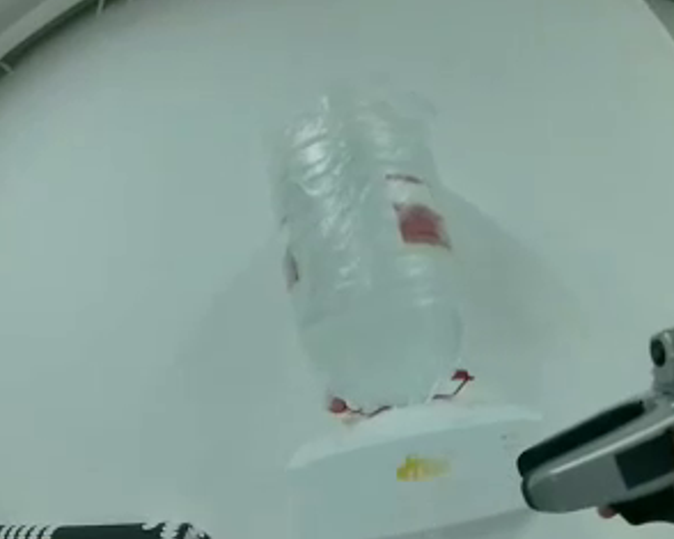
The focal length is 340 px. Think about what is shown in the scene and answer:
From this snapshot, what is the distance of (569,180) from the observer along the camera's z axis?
77.4 cm

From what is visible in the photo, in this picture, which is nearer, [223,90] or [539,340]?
[539,340]

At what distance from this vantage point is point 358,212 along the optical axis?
0.45 meters

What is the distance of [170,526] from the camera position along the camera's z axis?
61.0 centimetres

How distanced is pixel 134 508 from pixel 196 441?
0.29m

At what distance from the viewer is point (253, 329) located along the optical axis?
76.2 centimetres

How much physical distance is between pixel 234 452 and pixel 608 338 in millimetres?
886

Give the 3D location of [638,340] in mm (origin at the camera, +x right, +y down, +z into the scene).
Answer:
(685, 116, 637)

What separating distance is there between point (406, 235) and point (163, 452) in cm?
75.4

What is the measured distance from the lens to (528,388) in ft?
2.08

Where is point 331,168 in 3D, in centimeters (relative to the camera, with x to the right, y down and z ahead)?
(-0.7, -13.6, 47.9)

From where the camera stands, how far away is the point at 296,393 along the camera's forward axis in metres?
0.71

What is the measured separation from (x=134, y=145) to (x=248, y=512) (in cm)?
108.3

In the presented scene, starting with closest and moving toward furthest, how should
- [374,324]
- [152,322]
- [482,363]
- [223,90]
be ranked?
[374,324]
[482,363]
[152,322]
[223,90]

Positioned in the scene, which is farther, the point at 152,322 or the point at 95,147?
the point at 95,147

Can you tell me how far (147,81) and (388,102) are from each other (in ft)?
3.14

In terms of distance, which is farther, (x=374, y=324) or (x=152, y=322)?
(x=152, y=322)

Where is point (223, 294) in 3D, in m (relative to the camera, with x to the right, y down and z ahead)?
(-0.266, 0.052, 0.797)

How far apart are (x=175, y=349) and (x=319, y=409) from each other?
0.39 metres

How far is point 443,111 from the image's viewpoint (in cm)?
86.6

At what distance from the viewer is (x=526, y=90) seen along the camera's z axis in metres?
0.87

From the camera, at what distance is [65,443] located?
29.24 inches

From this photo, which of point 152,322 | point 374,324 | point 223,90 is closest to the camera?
point 374,324
